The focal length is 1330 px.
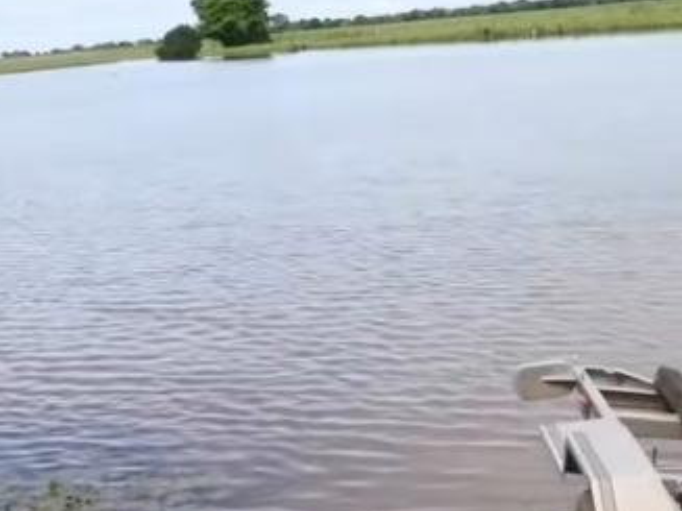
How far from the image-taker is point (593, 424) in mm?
6364

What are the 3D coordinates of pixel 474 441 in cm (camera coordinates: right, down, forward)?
(94, 131, 933)

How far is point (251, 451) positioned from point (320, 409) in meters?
1.02

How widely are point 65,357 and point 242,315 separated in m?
2.17

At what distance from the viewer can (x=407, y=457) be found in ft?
29.9

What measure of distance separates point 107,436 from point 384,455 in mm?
2404

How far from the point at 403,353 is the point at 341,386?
3.64ft

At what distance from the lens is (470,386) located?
10.7 metres

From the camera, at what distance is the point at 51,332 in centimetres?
1473

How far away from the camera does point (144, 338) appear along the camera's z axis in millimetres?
13978

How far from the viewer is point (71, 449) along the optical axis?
33.2 feet

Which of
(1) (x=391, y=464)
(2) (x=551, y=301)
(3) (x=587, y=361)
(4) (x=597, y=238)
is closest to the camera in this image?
(1) (x=391, y=464)

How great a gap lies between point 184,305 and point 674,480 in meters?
10.1

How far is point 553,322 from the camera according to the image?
506 inches

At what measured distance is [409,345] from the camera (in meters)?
12.4

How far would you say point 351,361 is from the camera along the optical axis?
12038 millimetres

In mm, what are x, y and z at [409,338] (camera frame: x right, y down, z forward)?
(660, 799, 12715)

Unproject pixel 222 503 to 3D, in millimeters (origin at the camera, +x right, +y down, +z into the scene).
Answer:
(-760, 1595, 8600)

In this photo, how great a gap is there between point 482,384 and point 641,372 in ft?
4.28

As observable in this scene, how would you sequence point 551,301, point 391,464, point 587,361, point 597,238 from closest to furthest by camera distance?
point 391,464
point 587,361
point 551,301
point 597,238

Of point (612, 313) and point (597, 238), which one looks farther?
point (597, 238)

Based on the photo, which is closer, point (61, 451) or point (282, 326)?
point (61, 451)

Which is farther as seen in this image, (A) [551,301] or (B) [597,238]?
(B) [597,238]
